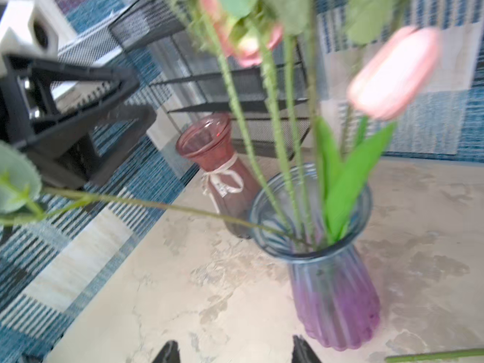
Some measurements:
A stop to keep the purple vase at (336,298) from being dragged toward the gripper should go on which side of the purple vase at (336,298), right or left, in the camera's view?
left
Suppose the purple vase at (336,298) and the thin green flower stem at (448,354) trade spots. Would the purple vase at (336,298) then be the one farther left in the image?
no
